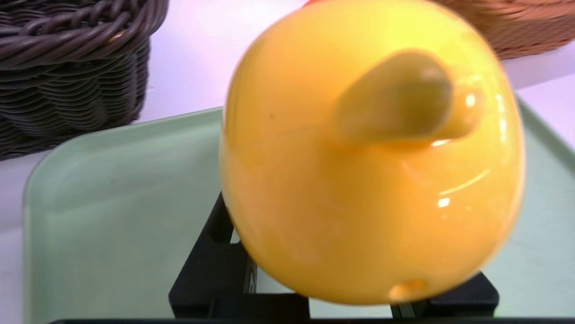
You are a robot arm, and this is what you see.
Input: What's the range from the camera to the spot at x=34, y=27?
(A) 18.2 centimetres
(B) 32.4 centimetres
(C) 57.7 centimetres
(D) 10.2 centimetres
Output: (D)
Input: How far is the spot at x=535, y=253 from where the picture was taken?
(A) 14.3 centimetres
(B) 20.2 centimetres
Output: (B)
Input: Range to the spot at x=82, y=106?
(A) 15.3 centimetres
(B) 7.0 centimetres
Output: (A)
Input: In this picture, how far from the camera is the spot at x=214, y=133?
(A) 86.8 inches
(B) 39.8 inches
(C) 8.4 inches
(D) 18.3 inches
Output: (C)
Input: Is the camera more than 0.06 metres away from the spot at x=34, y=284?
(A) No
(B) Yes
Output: (B)
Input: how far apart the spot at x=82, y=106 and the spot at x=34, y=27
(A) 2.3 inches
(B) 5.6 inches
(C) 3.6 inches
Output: (A)
